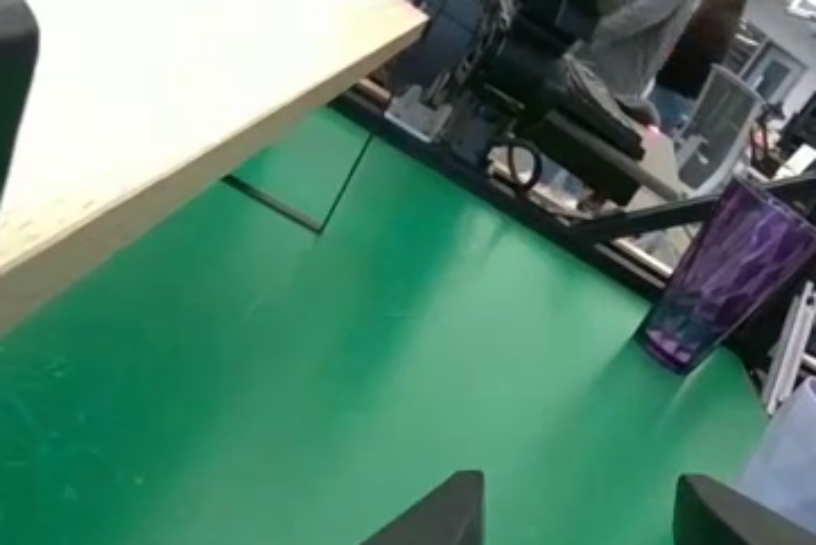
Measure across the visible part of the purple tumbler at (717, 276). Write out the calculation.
Physical size ≈ 7.7 cm
Endpoints: (687, 253), (758, 309)
Size in pixels = sqrt((758 - 687)^2 + (309 - 253)^2) = 90 px
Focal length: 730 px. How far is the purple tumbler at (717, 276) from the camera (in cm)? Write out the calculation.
Depth = focal length * physical size / size in pixels = 730 * 7.7 / 90 = 62.5 cm
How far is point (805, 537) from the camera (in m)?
0.082
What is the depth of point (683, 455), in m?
0.525
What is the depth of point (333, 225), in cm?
50.5
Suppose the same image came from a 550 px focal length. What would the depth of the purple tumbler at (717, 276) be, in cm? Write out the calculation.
Depth = focal length * physical size / size in pixels = 550 * 7.7 / 90 = 47.1 cm
